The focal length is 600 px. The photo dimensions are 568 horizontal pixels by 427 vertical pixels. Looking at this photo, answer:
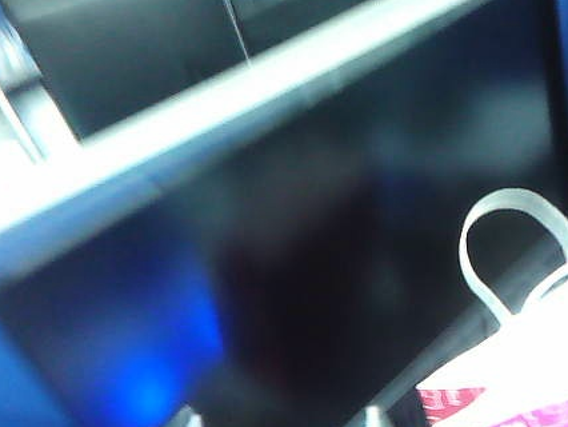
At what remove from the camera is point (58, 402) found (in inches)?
18.67

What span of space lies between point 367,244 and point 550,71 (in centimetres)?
32.0

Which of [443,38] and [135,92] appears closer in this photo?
[443,38]

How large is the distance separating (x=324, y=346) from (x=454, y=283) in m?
0.184

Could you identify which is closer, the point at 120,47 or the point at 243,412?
the point at 243,412

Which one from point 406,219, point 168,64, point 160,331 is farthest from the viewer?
point 168,64

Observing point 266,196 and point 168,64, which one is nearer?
point 266,196

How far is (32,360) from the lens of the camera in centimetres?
45.6

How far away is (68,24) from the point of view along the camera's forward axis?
0.819m

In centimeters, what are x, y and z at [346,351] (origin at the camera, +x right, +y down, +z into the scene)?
(6.3, 14.0, 62.2)

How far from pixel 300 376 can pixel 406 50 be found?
13.05 inches

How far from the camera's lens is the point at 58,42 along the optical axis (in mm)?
834

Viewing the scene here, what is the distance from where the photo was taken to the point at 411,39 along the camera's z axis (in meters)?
0.572

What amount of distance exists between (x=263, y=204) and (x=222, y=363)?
5.64 inches

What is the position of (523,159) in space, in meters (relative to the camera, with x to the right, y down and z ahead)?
(0.288, -0.065, 0.705)

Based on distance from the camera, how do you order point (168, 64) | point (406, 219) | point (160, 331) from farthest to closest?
point (168, 64) → point (406, 219) → point (160, 331)

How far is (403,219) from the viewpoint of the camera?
618mm

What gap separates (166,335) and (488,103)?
41.2 cm

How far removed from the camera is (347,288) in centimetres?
60.0

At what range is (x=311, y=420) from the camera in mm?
620

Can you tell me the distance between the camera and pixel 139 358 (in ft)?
1.637

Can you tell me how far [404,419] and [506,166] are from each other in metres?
0.341

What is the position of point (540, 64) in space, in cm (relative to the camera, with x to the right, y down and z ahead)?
(30.0, -17.4, 67.8)
